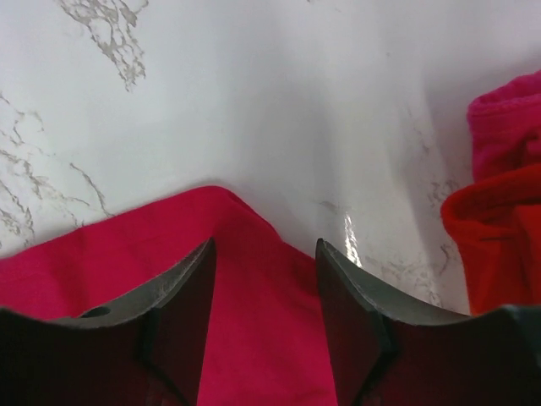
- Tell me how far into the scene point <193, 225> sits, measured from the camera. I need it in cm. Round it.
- 16 centimetres.
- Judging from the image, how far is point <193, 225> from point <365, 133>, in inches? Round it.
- 4 inches.
